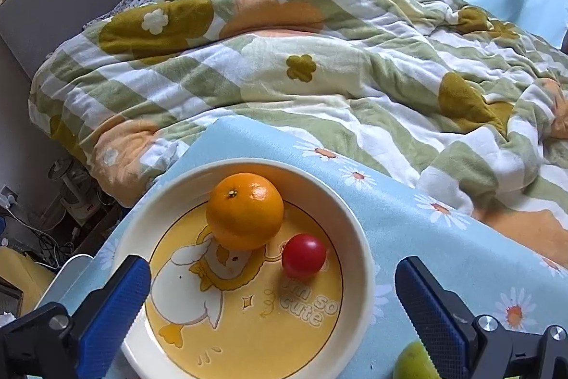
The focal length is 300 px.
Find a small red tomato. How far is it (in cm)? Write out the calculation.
Position in the image: (303, 255)
Endpoints: (285, 274), (319, 240)
Span in pixels = √((319 − 285)² + (274 − 240)²) = 48 px
Actual span ≈ 3.4 cm
Depth = focal length × actual span ÷ span in pixels = 300 × 3.4 ÷ 48 = 21.2 cm
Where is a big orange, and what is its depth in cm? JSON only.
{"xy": [244, 210], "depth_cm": 20.0}
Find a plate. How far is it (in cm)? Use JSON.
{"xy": [363, 249], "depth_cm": 18.8}
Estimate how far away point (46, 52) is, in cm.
76.8
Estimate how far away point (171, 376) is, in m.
0.168
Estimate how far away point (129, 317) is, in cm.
9.1
